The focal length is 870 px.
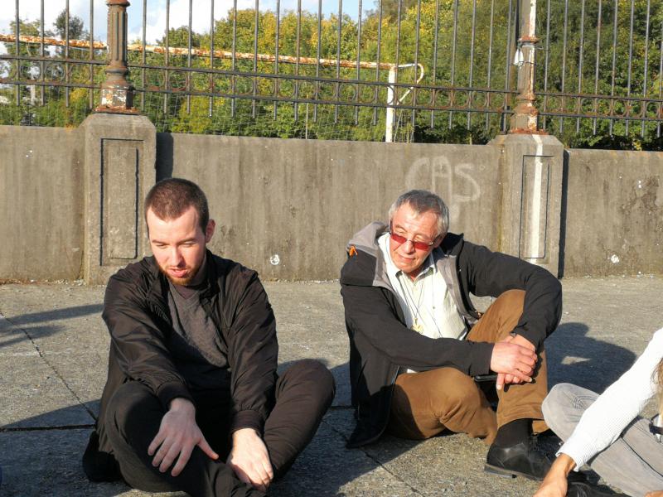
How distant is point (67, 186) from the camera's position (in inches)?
289

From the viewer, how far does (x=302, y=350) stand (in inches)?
214

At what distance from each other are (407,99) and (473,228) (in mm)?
1572

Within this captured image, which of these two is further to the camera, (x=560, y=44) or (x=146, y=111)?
(x=560, y=44)

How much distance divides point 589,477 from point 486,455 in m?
0.41

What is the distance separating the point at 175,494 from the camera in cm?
309

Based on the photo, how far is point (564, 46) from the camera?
28.0 feet

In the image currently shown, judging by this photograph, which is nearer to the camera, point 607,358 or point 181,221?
point 181,221

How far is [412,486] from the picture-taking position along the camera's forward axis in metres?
3.26

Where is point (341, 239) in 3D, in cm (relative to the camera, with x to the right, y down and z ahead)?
(10, -8, 806)

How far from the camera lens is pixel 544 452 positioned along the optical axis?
3574mm

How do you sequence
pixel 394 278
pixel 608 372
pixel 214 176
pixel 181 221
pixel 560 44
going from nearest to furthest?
pixel 181 221
pixel 394 278
pixel 608 372
pixel 214 176
pixel 560 44

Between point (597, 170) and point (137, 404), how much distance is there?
22.7 feet

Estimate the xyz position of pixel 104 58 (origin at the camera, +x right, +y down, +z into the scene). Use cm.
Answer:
(-205, -172, 783)

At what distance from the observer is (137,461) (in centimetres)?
289

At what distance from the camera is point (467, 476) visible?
3398 millimetres

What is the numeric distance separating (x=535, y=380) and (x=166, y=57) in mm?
5192

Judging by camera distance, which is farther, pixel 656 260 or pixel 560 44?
pixel 560 44

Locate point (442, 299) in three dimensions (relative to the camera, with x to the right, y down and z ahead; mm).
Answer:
(506, 231, 3932)

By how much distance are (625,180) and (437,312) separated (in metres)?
5.64

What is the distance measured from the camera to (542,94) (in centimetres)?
855

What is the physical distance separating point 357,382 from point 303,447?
0.72 m

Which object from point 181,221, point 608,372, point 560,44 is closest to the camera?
point 181,221
